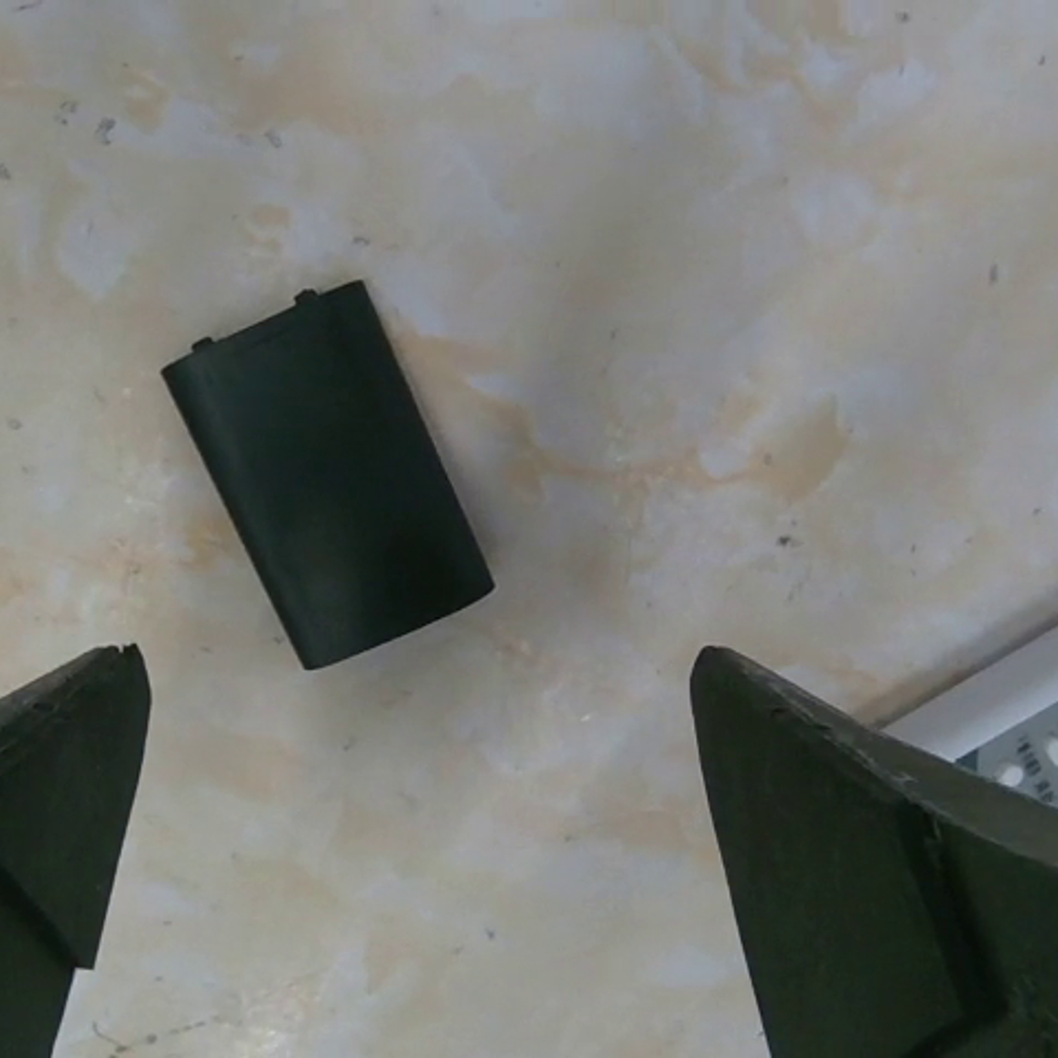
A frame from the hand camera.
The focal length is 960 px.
At full length, the cover at x=327, y=503 measures close to 61 mm.
From the image, the width of the cover at x=327, y=503 is estimated at 39 mm.
The distance from the camera to the cover at x=327, y=503 is 171 mm.
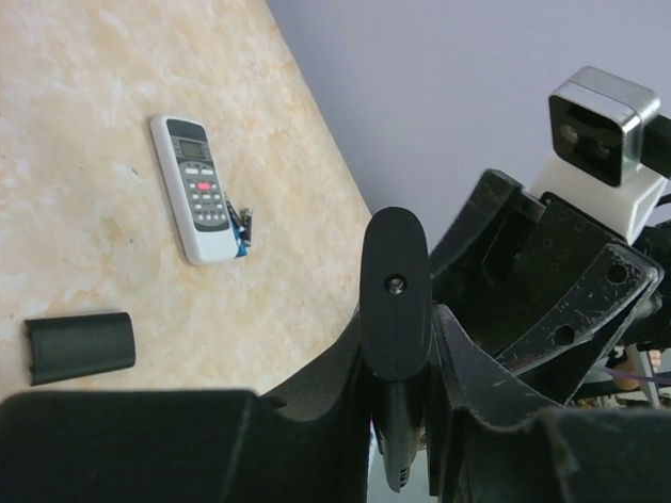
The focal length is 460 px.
At full length, the white remote at x=200, y=203 measures close to 132 mm.
The distance from the camera to the blue battery at x=241, y=248 is 453 mm.
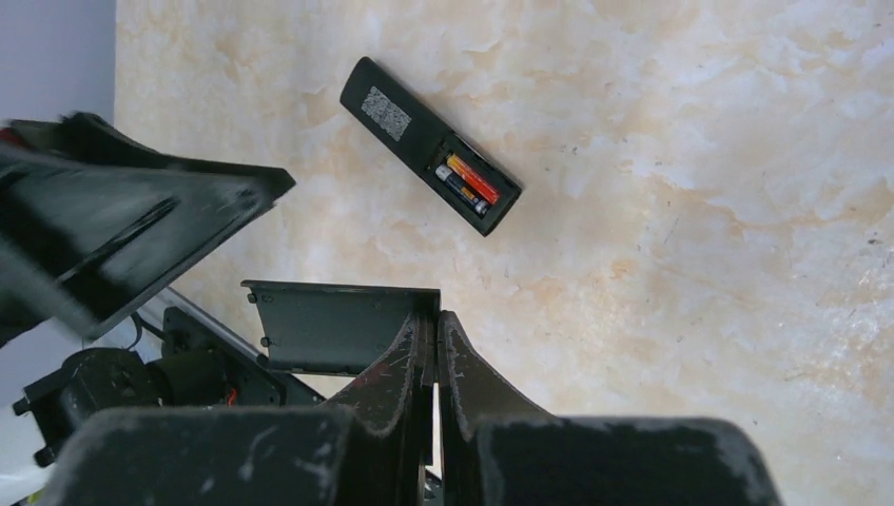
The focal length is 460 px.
The distance from the camera to the thin black battery cover at x=338, y=327 is 149 mm.
